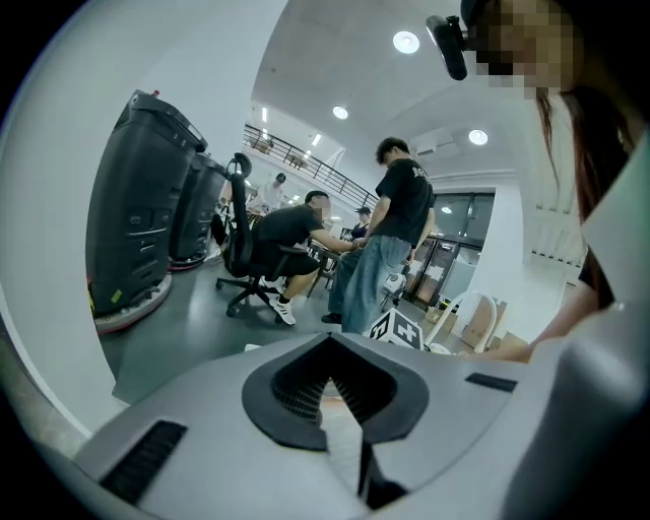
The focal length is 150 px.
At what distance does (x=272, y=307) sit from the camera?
1156mm

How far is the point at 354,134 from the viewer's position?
200.56 inches

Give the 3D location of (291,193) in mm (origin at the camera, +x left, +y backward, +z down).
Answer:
(1346, -5624, -2444)

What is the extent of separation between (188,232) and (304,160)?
5735 millimetres

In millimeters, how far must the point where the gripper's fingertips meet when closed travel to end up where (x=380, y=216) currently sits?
970

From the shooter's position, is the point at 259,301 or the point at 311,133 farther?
the point at 311,133

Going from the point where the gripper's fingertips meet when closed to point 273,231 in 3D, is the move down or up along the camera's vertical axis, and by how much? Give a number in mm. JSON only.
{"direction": "up", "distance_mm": 229}

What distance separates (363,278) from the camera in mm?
982

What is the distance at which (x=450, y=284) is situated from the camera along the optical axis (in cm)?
382.1

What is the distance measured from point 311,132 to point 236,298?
7.010 metres

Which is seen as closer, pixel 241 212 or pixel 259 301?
pixel 241 212

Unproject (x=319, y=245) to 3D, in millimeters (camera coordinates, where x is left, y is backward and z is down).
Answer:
(101, -2090, -154)

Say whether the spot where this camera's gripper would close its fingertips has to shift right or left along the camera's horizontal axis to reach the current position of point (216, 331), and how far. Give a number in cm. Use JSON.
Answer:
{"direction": "left", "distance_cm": 69.1}

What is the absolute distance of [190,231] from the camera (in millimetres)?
1066

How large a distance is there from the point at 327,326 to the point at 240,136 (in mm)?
3735

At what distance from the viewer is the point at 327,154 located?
609.5cm

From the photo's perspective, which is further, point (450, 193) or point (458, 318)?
point (450, 193)

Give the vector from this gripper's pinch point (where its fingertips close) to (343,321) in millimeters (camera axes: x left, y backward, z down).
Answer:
(-118, -971, 428)

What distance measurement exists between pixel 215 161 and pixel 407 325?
1618 mm

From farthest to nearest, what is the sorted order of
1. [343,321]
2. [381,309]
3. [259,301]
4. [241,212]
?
[381,309] > [259,301] > [343,321] > [241,212]

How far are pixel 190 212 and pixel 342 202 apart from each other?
5657 mm

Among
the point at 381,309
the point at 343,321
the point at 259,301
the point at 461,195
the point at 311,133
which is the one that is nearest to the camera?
the point at 343,321

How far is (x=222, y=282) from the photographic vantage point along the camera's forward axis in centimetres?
121.6

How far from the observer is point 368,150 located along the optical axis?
5.591 m

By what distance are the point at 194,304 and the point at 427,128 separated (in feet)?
21.698

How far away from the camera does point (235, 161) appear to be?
0.822 m

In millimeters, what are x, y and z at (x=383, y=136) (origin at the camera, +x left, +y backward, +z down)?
(-2136, -4741, -4537)
